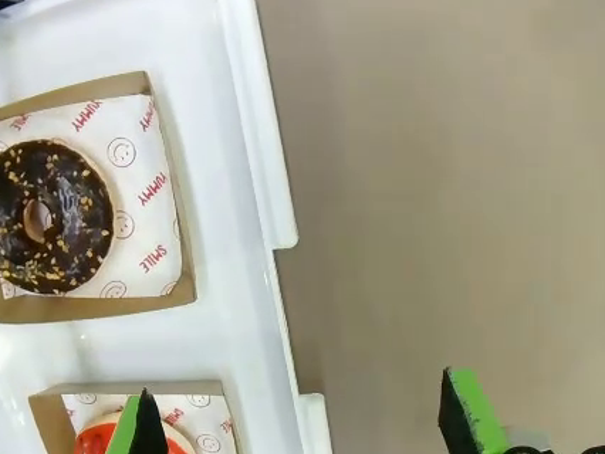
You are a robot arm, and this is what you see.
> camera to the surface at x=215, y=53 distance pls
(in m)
approx. 0.271 metres
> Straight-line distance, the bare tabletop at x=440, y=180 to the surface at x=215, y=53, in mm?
approx. 149 millimetres
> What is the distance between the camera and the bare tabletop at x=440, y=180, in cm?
approx. 29.8 centimetres
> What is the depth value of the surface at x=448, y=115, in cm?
approx. 28.8 centimetres
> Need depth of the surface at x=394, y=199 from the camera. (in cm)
approx. 30.1 centimetres
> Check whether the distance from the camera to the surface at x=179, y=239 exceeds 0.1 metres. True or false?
true
